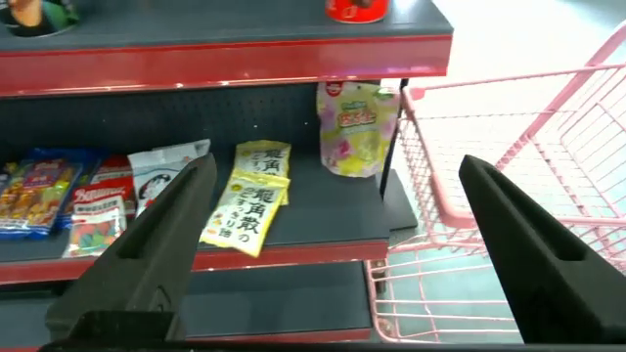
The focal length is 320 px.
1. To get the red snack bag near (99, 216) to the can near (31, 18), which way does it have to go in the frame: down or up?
up
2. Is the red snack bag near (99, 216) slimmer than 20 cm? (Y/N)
Y
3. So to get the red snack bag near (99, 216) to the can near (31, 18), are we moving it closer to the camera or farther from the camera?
closer
